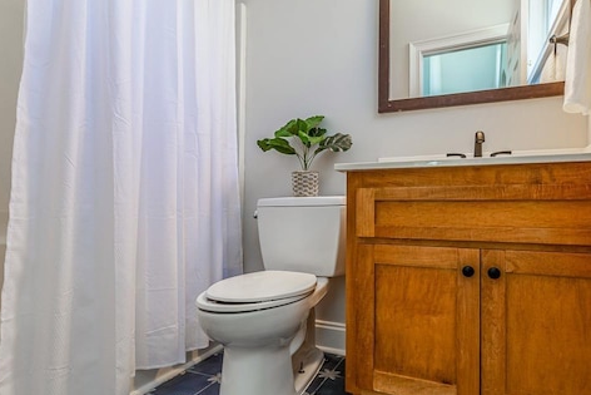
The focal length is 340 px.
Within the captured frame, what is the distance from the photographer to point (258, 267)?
6.20 ft

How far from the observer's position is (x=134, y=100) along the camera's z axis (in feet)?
3.94

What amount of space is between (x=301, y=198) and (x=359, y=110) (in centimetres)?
56

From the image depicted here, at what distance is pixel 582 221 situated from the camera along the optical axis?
0.76 metres

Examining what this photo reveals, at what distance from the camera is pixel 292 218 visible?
57.3 inches

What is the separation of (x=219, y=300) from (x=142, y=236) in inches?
16.3

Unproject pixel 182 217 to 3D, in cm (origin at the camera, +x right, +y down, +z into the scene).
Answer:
(-44, 9, 140)

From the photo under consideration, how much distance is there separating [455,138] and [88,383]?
1.59 m

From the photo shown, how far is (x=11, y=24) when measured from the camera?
5.25 ft

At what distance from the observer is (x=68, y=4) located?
1.09 metres

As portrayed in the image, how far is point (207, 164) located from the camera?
61.9 inches

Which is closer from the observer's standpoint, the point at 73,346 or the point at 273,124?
the point at 73,346

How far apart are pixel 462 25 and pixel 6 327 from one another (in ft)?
6.18

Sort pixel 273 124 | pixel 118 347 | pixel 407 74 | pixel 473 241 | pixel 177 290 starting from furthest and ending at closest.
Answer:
pixel 273 124, pixel 407 74, pixel 177 290, pixel 118 347, pixel 473 241

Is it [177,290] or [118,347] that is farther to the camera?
[177,290]

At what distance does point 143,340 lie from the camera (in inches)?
48.6

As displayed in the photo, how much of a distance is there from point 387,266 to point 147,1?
1270 millimetres

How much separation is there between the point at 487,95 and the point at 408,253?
849 mm

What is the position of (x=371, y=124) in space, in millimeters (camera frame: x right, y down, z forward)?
(373, -344, 1625)

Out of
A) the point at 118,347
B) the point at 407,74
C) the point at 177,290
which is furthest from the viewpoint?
the point at 407,74

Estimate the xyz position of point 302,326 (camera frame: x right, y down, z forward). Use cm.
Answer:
(3, 52, 133)

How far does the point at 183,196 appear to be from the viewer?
1452mm

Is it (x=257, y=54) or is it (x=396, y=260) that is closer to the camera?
(x=396, y=260)
